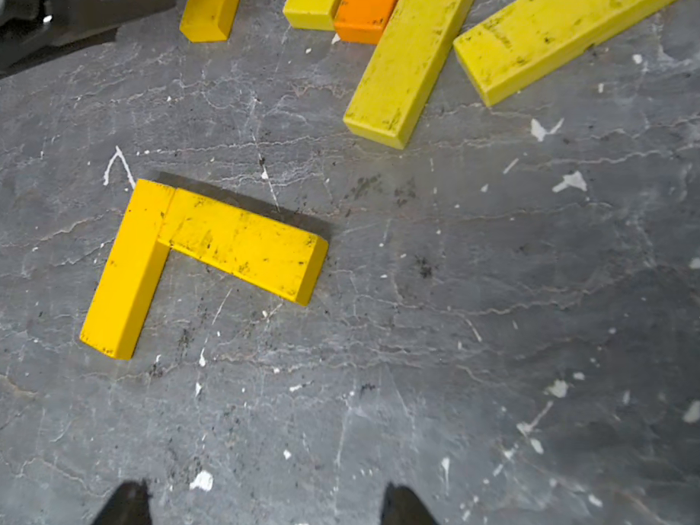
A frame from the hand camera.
> distance from point (624, 240) to point (267, 11)?
Options: 9 inches | 24 inches | 14 inches
9 inches
> what is the distance from camera to point (296, 154) minus the distance to point (667, 177)
Report lengths in inches. A rough figure will do.
2 inches
> Camera-to-point (5, 281) range?
Options: 25 inches | 13 inches
13 inches
> Measure point (445, 478) to point (667, 177), straight line.
Options: 5 inches | 11 inches | 22 inches
5 inches
> What's the range from the camera to point (68, 187)?
Options: 13 inches | 23 inches
13 inches
> point (267, 11) vs point (624, 240), which is further away
Options: point (267, 11) | point (624, 240)
point (267, 11)
> Looking at this photo, what's the depth of point (445, 478)?
Options: 8 inches | 13 inches
8 inches
> Straight-line distance, point (296, 154) to point (5, 281)?
Options: 5 inches | 9 inches
9 inches
